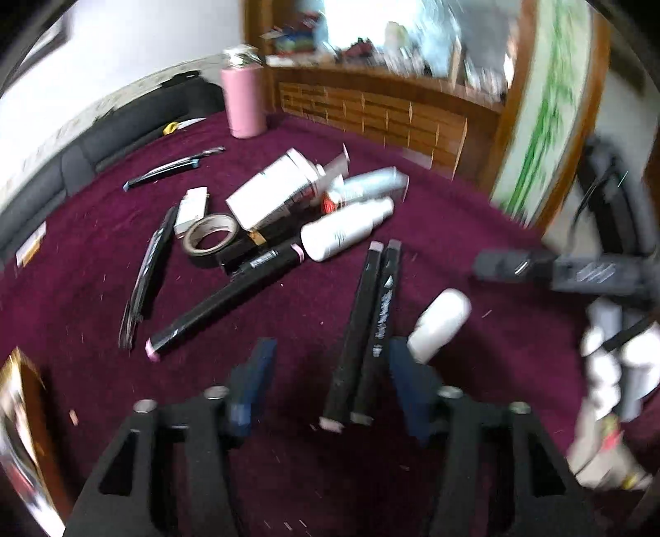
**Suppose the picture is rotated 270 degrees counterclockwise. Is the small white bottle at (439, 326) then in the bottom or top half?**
Bottom.

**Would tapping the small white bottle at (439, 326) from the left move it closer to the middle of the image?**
No.

